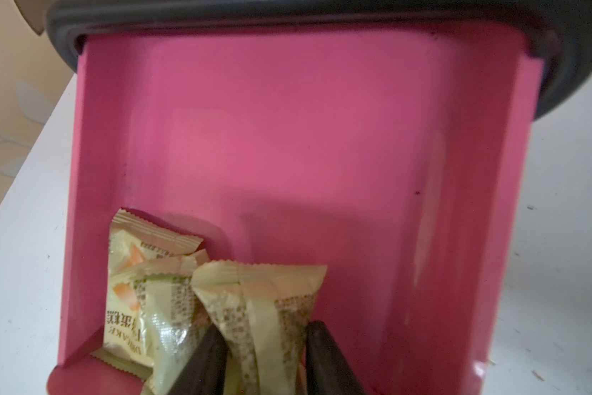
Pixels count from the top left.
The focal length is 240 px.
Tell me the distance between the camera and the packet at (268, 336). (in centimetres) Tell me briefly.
Close to 7.5cm.

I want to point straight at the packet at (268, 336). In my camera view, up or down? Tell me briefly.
Up, in its own frame.

